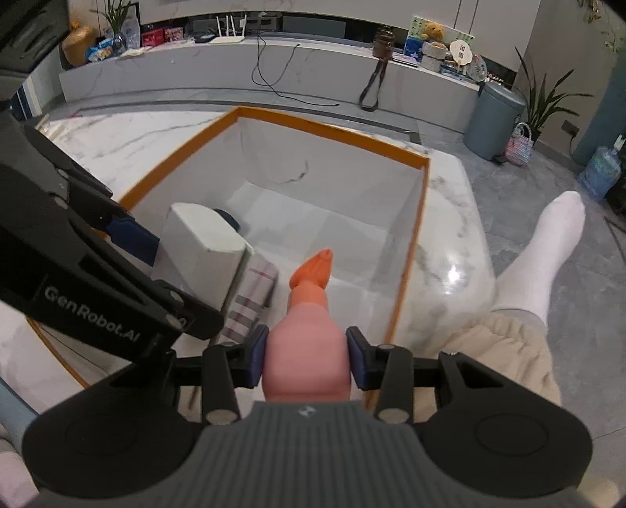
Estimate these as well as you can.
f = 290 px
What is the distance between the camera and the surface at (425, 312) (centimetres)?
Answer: 28.9 centimetres
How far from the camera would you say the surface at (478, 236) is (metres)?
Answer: 0.365 metres
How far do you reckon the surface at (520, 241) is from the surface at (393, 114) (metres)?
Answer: 0.970 metres
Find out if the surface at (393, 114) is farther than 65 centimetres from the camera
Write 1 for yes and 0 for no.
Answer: 1
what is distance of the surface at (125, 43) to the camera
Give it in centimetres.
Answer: 133.1 centimetres
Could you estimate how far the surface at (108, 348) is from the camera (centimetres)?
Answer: 7.1 centimetres
